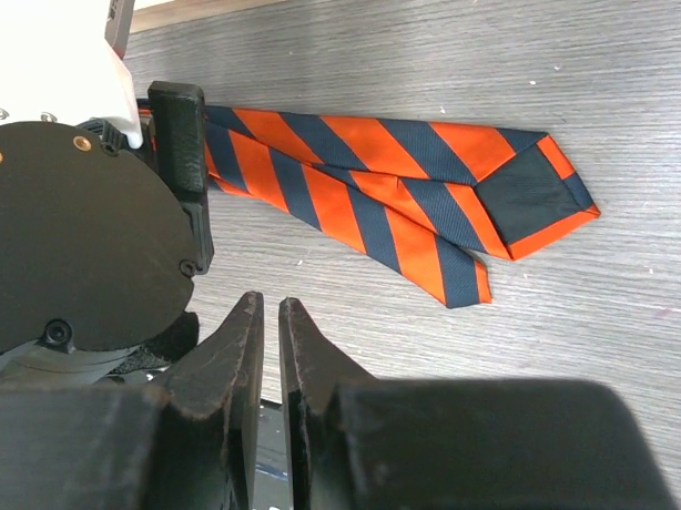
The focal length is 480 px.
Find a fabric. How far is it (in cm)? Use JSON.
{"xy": [424, 191], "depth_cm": 27.0}
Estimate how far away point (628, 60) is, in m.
0.219
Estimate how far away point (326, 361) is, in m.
0.091
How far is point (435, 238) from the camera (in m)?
0.274
